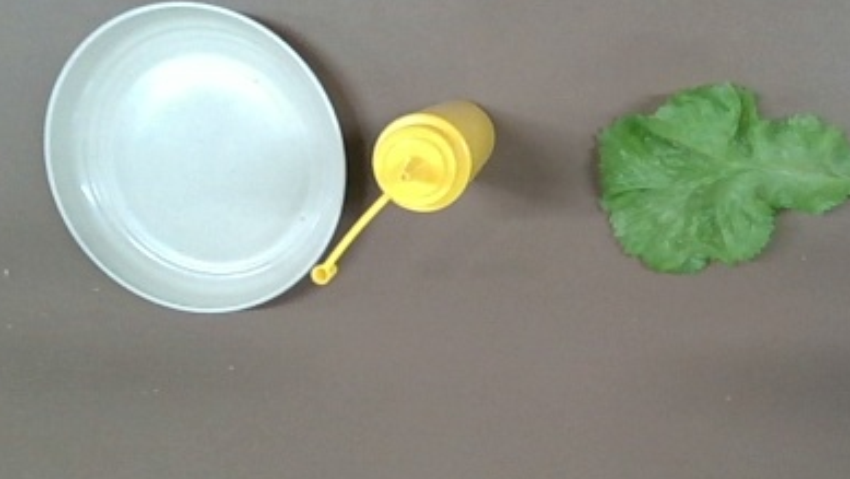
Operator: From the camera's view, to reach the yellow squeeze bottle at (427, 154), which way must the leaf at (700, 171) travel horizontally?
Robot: left
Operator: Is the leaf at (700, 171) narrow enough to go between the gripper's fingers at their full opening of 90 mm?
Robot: Nope.
